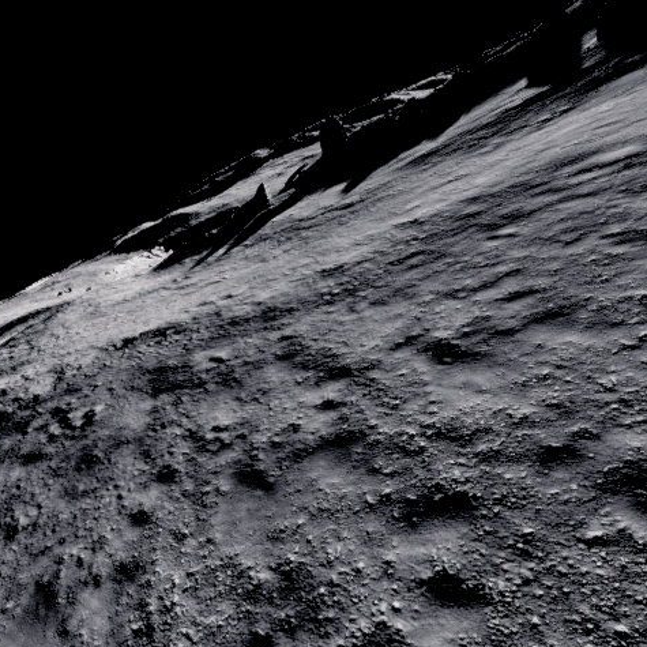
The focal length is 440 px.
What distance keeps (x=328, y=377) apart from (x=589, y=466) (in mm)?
5048

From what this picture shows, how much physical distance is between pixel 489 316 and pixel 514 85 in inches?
1330

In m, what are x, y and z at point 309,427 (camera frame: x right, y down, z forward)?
(-0.27, 1.89, 7.84)

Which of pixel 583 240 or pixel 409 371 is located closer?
pixel 409 371

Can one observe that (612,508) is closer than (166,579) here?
Yes

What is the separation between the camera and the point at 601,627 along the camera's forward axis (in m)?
3.69

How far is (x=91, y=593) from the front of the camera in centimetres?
654

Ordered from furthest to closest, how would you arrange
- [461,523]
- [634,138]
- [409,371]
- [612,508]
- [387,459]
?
[634,138] > [409,371] > [387,459] > [461,523] > [612,508]

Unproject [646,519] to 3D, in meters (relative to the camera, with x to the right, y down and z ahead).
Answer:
(3.00, 1.85, 4.26)

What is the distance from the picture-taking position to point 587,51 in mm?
28750

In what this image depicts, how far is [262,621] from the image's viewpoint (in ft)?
16.4

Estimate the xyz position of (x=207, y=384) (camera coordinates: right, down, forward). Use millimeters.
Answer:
(-3157, 1669, 11478)

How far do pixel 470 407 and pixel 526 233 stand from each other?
619 centimetres

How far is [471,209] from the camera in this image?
588 inches

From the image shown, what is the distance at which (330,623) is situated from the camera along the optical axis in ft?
15.3

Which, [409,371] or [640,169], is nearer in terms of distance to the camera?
[409,371]

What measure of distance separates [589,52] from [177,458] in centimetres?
3290

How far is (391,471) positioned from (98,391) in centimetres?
1214

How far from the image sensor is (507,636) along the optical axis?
153 inches

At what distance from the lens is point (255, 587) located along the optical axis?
545 centimetres

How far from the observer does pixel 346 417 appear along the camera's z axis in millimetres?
7617

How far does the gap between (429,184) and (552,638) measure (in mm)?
20369

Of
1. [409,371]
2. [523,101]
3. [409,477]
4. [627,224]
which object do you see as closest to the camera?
[409,477]
